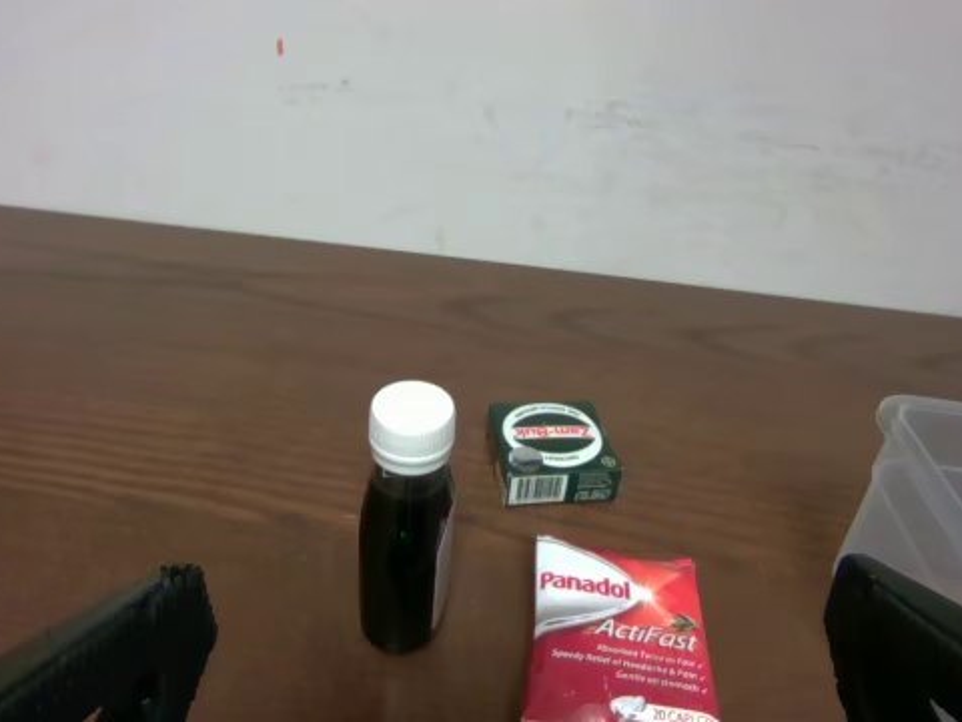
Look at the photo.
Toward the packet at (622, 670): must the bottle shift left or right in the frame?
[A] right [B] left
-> A
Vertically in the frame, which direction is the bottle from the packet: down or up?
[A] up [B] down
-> A
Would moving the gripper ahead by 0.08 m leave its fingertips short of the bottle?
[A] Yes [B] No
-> A
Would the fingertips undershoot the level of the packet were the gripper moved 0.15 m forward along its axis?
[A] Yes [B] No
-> B
